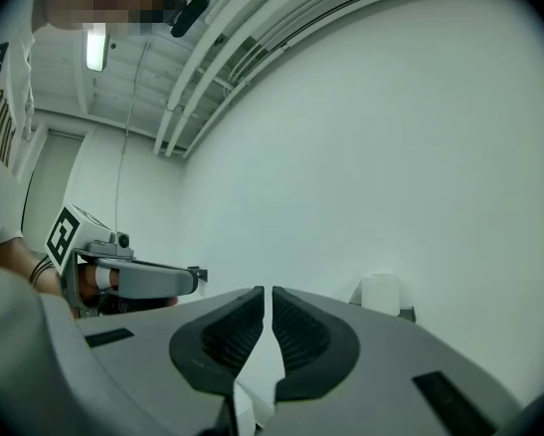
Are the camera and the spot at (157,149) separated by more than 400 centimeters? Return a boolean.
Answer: false
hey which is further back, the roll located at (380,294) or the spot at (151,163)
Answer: the spot at (151,163)
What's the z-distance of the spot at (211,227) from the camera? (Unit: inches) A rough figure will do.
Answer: about 42 inches
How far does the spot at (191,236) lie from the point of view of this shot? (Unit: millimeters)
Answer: about 1350 millimeters
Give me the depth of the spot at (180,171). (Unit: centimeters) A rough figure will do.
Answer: about 203 centimeters
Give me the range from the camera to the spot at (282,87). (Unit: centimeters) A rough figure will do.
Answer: about 72 centimeters
